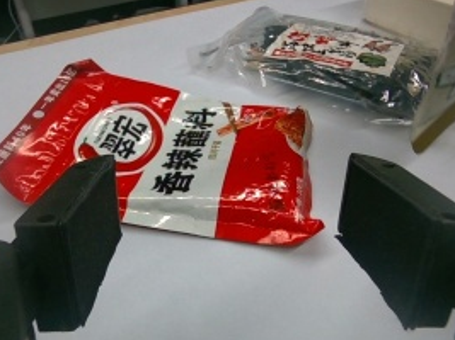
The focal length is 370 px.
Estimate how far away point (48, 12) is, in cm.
158.9
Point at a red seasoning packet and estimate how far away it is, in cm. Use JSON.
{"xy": [212, 164], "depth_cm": 25.8}
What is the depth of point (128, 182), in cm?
25.0
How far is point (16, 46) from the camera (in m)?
0.461
